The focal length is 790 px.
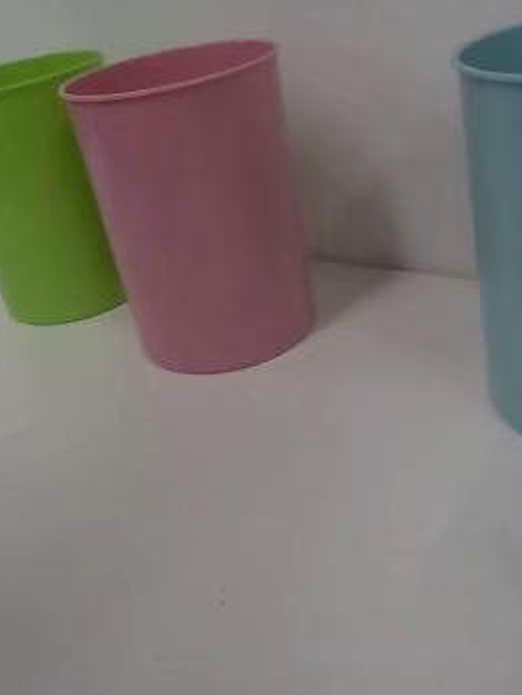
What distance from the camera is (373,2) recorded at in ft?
1.915

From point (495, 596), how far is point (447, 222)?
0.346 meters

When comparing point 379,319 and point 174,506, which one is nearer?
point 174,506

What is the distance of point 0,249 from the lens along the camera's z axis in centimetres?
68.9

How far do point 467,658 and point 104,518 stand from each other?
22.4 centimetres

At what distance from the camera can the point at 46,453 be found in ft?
1.802

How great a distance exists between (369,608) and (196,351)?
10.15 inches

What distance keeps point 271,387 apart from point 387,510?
155 mm

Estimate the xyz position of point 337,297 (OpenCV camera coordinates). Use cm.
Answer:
(6.5, -4.4, 67.3)

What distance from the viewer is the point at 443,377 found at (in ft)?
1.793

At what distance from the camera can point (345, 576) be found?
1.353 ft

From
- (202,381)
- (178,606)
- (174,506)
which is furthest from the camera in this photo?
(202,381)

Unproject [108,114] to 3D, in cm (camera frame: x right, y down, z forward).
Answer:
(-10.1, -15.4, 50.4)

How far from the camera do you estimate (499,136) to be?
15.10 inches

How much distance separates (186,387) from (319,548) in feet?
0.655

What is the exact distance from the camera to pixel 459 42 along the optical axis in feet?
1.843

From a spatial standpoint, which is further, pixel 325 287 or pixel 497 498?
pixel 325 287

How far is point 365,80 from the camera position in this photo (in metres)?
0.623

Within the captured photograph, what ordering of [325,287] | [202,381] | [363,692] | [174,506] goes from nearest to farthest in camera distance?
[363,692] → [174,506] → [202,381] → [325,287]

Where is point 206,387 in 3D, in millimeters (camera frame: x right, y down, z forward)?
(-41, 28, 589)

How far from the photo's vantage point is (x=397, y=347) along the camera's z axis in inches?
23.23

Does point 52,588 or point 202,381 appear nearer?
point 52,588

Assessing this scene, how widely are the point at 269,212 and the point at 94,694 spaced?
33.1 cm
